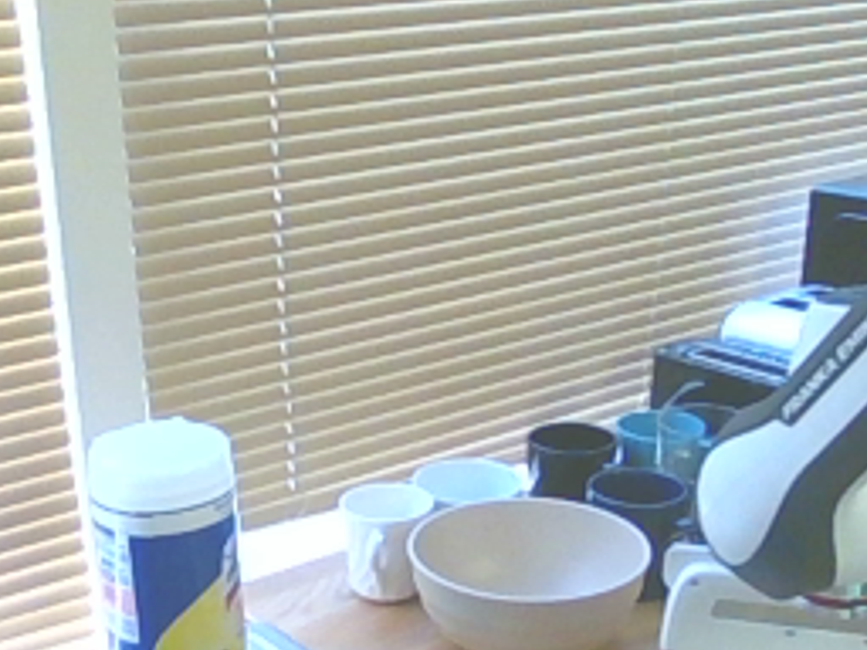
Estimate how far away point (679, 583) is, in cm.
85.1
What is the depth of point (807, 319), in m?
0.758
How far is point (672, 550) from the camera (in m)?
0.857
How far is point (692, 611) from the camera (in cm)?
85.5
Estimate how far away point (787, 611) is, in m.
0.836
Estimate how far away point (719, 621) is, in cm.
85.2
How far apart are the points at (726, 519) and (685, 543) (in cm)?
17.8
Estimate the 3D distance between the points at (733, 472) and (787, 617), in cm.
20.5
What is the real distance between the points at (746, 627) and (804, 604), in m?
0.042
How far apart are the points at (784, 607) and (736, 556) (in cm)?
17.9
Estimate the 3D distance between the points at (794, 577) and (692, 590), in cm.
18.5
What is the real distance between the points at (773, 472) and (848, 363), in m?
0.072
